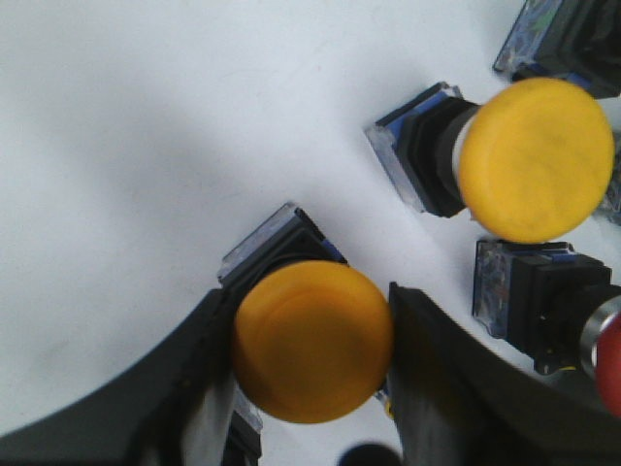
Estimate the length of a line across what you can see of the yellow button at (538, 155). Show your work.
True size ≈ 3.7 cm
Edge pixels: (506, 238), (567, 83)
Size in the image = √((567 - 506)² + (238 - 83)²) = 167 px
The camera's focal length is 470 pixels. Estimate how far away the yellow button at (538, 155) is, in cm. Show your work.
Distance from the camera = focal length · true size / size in the image = 470 · 3.7 / 167 = 10.4 cm
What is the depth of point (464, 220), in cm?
19.2
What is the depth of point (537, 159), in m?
0.110
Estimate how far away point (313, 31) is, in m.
0.169
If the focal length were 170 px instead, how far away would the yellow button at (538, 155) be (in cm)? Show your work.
Distance from the camera = focal length · true size / size in the image = 170 · 3.7 / 167 = 3.8 cm
